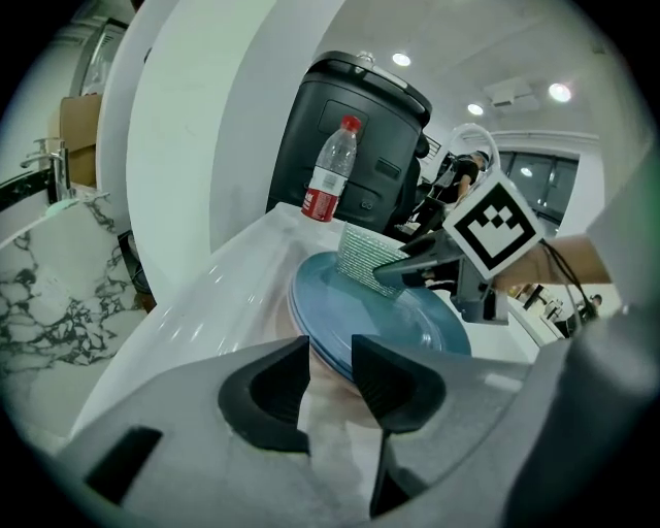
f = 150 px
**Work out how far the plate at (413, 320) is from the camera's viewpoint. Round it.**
7 in.

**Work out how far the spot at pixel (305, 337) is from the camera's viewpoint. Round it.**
4 in.

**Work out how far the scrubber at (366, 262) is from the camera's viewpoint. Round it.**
8 in.

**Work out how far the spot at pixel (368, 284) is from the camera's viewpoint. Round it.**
9 in.

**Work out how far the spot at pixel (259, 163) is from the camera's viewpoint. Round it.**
10 in.

